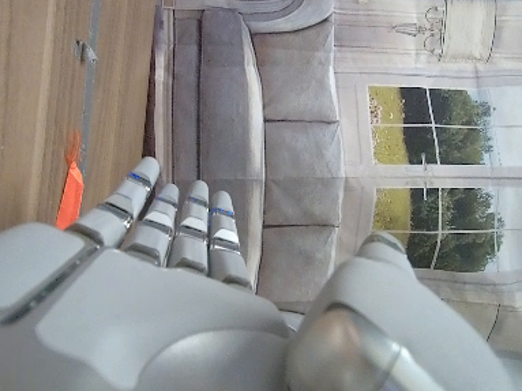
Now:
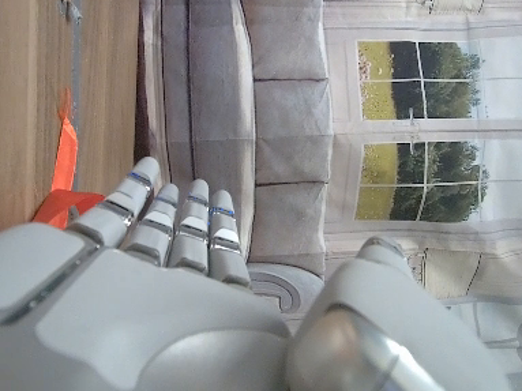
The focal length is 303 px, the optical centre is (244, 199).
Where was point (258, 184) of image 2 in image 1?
[266, 226]
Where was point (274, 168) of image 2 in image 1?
[283, 209]
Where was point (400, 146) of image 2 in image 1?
[413, 191]
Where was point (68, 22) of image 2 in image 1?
[83, 63]
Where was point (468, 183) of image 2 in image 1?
[483, 231]
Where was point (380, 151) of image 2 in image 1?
[393, 196]
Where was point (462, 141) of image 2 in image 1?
[476, 187]
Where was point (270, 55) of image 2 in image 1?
[281, 96]
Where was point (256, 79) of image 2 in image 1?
[267, 120]
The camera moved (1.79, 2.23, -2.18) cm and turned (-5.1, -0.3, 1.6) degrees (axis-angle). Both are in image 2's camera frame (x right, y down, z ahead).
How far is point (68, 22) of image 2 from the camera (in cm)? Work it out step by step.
Same point in image 1: (83, 63)
Lens distortion: small, but non-square pixels can throw off triangulation
Estimated depth: about 30.4 cm
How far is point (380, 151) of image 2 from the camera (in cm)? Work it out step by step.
Same point in image 1: (393, 196)
Lens distortion: small
With the camera's turn undone = (393, 196) rotated by (5.1, 0.3, -1.6) degrees = (395, 165)
Parallax in x = 395 - 380 = 15 px
Pixels from centre = 395 - 244 = 151 px
Depth = (focal length * move right - pixels from centre * move ahead) / parallax = (303 * 1.79 - 151 * (-2.18)) / 15 = (542.37 - (-329.18)) / 15 = 871.55 / 15 = 58.1 cm
